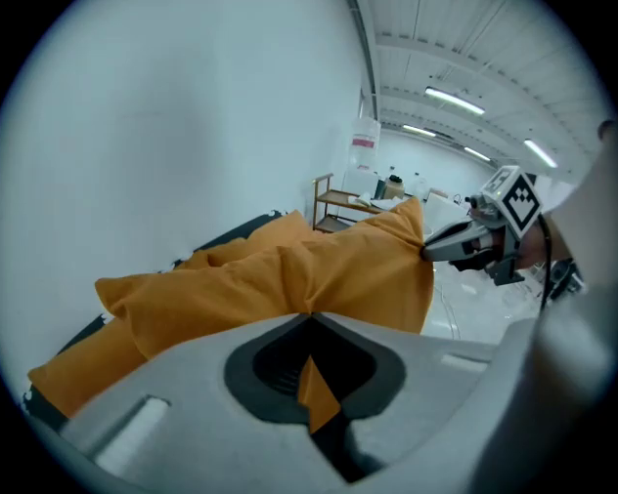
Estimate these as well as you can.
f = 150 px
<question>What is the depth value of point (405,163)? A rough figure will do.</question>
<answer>4.4 meters</answer>
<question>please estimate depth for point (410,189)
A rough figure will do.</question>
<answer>4.7 meters</answer>
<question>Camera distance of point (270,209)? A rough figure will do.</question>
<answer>0.7 meters</answer>
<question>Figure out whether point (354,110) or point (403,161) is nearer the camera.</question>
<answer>Point (354,110)</answer>
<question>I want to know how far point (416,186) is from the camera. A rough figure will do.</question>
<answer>4.6 meters</answer>
